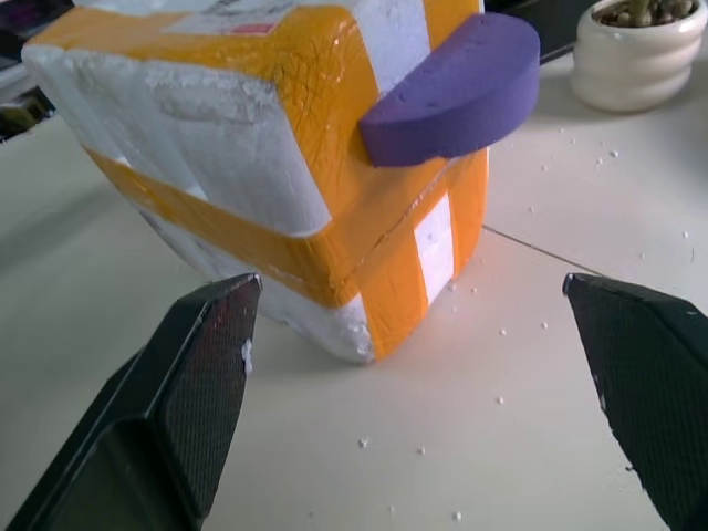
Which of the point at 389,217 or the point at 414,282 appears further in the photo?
the point at 414,282

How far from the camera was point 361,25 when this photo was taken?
0.139 m

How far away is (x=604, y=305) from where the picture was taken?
0.086m

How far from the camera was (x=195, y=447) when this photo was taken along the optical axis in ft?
0.217

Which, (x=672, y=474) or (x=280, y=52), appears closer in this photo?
(x=672, y=474)

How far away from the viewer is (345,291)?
8.08 inches

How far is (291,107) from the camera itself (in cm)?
12.9

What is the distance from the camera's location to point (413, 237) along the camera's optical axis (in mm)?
242

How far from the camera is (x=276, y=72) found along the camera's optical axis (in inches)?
4.91

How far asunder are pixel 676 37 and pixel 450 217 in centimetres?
27.0

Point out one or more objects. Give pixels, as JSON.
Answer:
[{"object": "purple foam handle", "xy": [455, 87]}]

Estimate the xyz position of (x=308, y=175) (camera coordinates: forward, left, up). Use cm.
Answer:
(14.5, 1.3, 2.9)

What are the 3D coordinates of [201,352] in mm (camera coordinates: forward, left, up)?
(70, 23, -14)

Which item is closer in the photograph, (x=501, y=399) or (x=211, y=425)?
(x=211, y=425)

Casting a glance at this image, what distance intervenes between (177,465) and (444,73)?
0.152 metres

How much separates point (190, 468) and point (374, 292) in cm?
17.0

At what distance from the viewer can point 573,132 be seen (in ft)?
1.344

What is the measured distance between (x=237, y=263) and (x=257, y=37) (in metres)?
0.166
